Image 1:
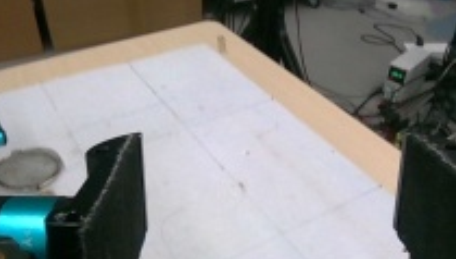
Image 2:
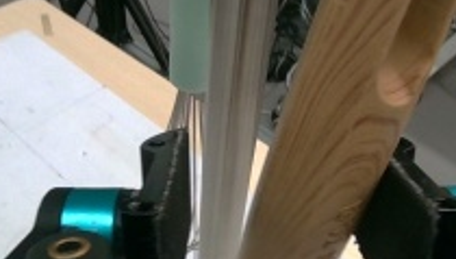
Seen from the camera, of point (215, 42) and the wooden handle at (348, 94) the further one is point (215, 42).
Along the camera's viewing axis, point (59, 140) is 56.3 cm out.
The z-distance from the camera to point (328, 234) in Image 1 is 44.5 cm.
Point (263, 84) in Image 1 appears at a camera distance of 70.6 cm.
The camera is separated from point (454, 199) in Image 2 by 7.8 cm.
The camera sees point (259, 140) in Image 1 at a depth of 56.5 cm.
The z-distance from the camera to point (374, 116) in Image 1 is 174.0 cm.
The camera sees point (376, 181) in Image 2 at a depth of 9.2 cm.
